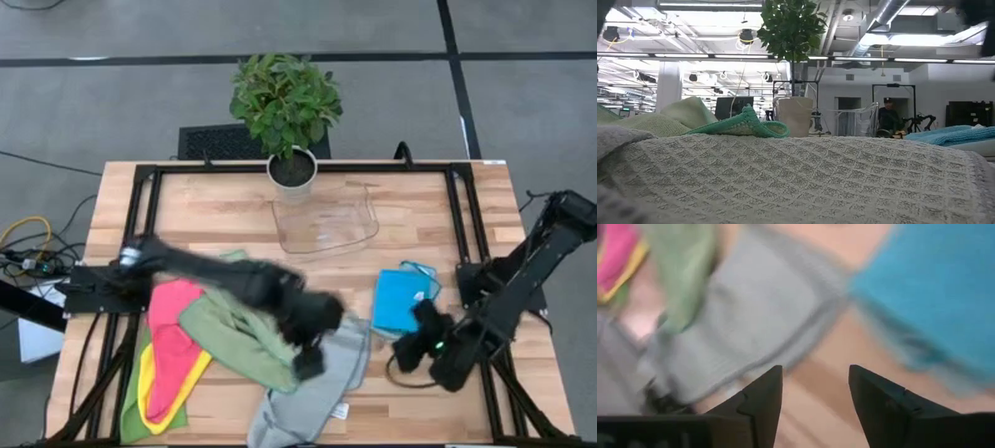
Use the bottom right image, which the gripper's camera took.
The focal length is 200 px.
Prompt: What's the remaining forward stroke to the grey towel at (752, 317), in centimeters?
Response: About 16 centimeters.

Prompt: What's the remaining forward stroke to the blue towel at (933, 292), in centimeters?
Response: About 7 centimeters.

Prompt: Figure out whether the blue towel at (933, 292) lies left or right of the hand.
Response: Right.

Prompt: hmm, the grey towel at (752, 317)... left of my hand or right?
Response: Confirmed: left.

